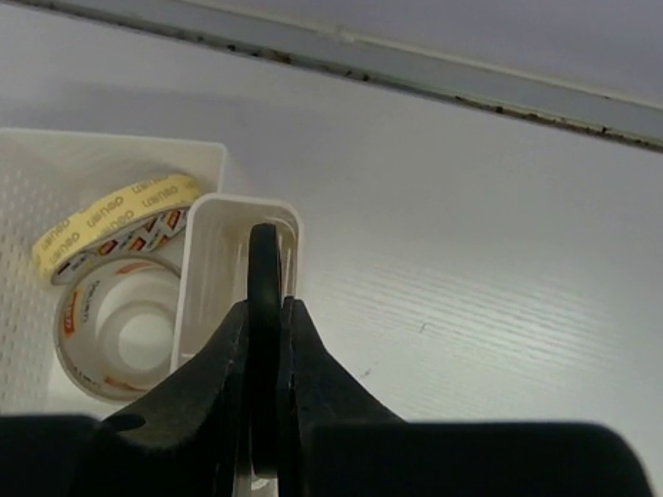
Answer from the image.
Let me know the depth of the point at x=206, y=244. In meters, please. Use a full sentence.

The z-distance from the camera to the point at x=206, y=244 is 0.223 m.

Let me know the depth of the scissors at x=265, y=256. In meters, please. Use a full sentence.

The z-distance from the camera to the scissors at x=265, y=256 is 0.126 m.

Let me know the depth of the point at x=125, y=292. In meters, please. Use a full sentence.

The z-distance from the camera to the point at x=125, y=292 is 0.340 m.

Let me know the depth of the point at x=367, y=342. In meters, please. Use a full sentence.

The z-distance from the camera to the point at x=367, y=342 is 0.354 m.

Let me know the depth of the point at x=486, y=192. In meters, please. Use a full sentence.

The z-distance from the camera to the point at x=486, y=192 is 0.371 m.

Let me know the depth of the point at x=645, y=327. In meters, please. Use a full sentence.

The z-distance from the camera to the point at x=645, y=327 is 0.357 m.

